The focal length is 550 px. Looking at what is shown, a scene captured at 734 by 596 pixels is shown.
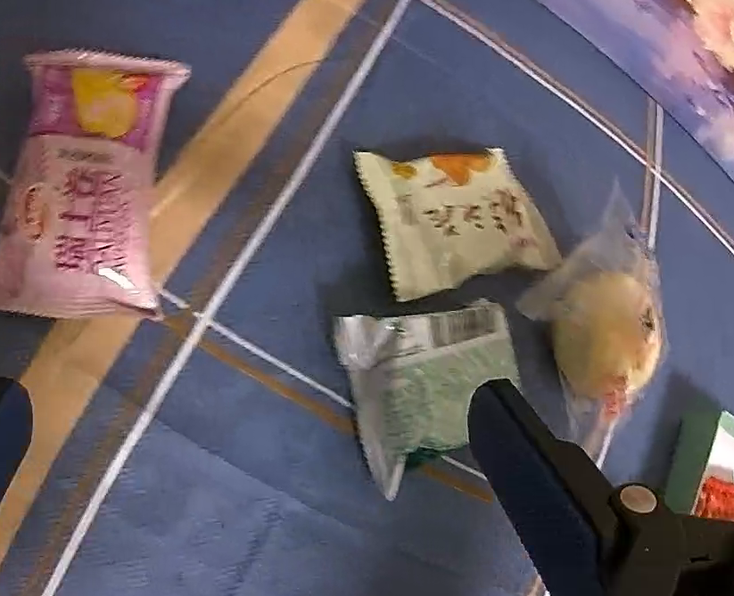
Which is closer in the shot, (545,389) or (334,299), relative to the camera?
(334,299)

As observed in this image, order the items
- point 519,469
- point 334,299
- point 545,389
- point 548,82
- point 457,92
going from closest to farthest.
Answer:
point 519,469 → point 334,299 → point 545,389 → point 457,92 → point 548,82

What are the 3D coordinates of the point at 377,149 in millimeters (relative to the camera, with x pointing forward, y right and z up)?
(238, 6, 66)

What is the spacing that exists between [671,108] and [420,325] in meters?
0.297

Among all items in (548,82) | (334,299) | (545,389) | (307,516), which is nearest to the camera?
(307,516)

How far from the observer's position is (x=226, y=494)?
0.590 ft

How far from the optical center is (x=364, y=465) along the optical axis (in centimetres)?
20.2

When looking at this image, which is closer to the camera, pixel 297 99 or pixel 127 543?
pixel 127 543

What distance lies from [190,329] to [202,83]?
0.106m

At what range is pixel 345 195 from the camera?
226mm

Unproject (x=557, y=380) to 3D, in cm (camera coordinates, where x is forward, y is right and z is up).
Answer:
(24.6, 9.1, -4.0)

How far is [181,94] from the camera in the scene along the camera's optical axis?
207 millimetres

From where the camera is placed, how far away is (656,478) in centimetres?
26.2

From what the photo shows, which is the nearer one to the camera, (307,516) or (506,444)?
(506,444)

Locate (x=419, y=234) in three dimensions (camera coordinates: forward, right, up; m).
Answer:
(0.218, 0.021, 0.025)

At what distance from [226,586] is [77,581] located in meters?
0.052

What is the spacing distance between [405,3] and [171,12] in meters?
0.130

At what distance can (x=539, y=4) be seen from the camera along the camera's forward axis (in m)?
0.323

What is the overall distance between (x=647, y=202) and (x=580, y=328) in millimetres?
141

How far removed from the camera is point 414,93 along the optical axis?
25.5 cm

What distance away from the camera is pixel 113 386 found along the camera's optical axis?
173mm

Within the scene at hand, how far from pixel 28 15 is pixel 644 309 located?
30.4cm

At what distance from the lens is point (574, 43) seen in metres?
0.325
